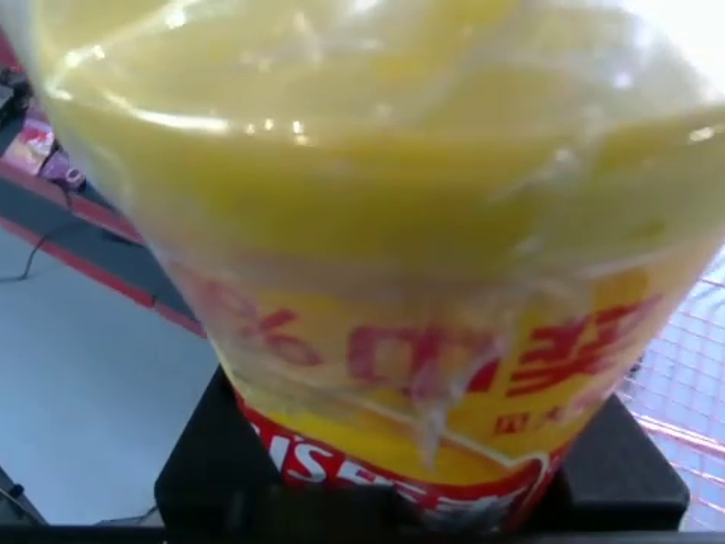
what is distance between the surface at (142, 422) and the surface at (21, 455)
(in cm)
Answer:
33.2
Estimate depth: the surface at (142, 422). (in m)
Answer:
1.209
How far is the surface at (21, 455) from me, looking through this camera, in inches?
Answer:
48.3
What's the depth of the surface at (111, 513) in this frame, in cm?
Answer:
112.6
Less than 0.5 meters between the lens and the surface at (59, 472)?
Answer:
No
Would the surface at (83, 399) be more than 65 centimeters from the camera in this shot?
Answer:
Yes
